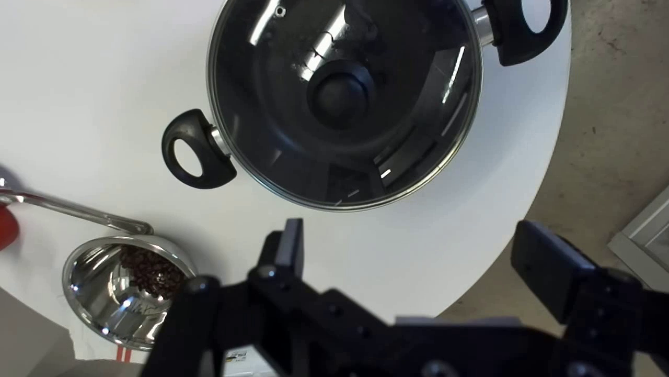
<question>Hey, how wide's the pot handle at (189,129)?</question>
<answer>5.4 centimetres</answer>
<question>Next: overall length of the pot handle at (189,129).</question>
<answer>7.7 centimetres</answer>
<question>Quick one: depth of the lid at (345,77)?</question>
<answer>30.4 centimetres</answer>
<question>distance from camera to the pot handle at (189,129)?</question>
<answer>38.1 centimetres</answer>
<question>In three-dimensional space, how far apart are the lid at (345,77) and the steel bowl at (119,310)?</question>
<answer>48.8 centimetres</answer>
